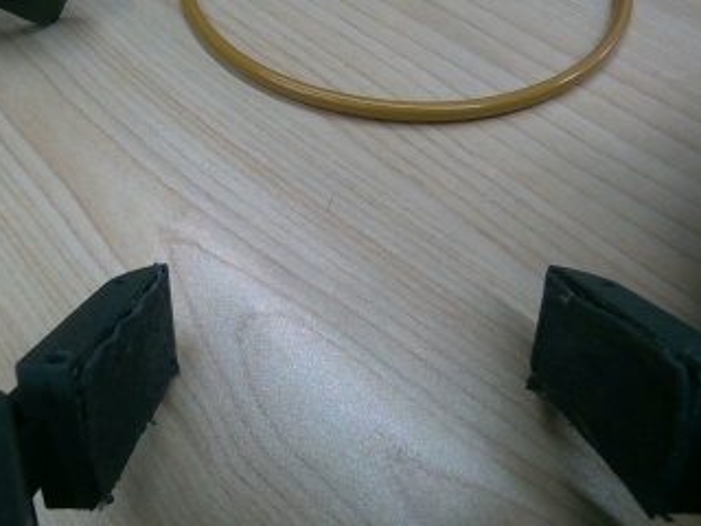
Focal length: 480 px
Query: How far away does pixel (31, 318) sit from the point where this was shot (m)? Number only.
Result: 0.109
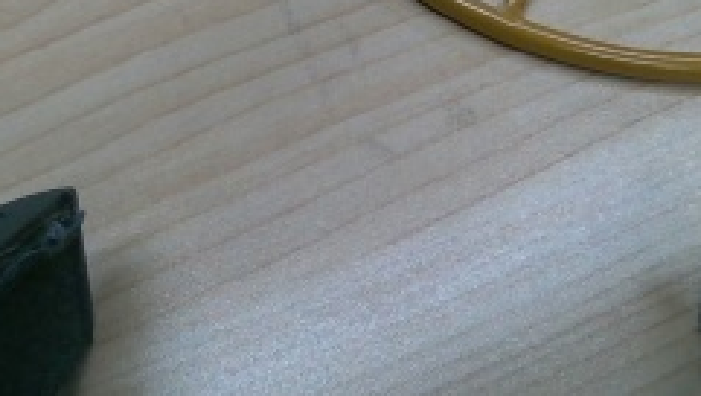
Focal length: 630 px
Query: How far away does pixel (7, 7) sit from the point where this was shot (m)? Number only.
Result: 0.145
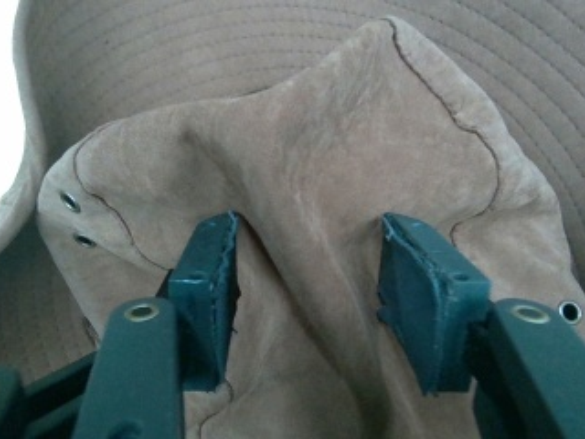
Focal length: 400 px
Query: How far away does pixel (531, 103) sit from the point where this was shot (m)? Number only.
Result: 0.184
